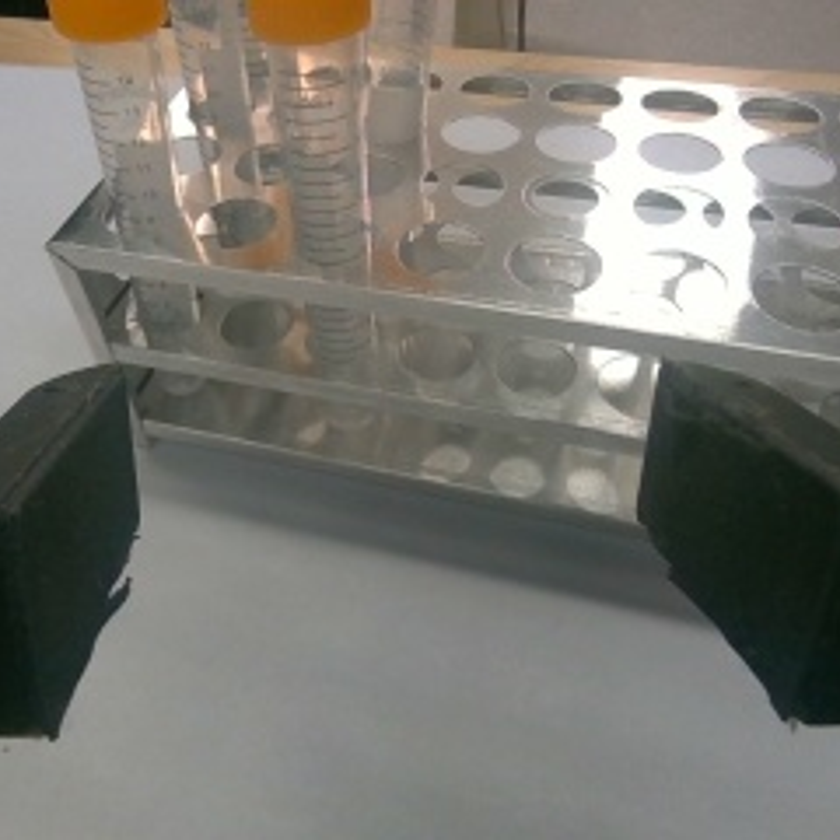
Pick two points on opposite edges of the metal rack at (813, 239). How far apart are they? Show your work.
True span ≈ 11.5 cm
Edges: (557, 509), (580, 79)
Span in pixels = √((580 − 557)² + (509 − 79)²) = 431 px
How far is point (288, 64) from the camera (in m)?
0.13
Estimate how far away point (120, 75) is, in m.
0.14
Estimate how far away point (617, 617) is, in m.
0.18
